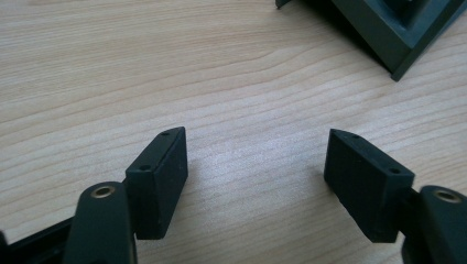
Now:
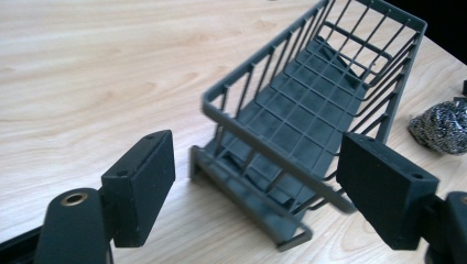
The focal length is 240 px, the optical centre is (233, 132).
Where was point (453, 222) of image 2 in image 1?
on the gripper
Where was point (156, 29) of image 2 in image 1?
out of view
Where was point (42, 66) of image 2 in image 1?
out of view
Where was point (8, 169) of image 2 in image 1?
[218, 17]
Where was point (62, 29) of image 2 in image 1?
out of view
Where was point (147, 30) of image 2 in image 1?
out of view
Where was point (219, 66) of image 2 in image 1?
out of view
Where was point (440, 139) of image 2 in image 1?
out of view
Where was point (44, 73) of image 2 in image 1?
out of view
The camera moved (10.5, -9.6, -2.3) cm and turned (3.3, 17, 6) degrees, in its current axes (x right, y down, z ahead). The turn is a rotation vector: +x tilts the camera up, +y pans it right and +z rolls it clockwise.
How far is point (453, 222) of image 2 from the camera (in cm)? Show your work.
In image 1: it moves with the camera, so can't triangulate
Estimated depth ≈ 5.4 cm
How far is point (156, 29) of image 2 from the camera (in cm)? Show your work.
In image 1: out of view, so can't triangulate
Estimated depth ≈ 30.8 cm
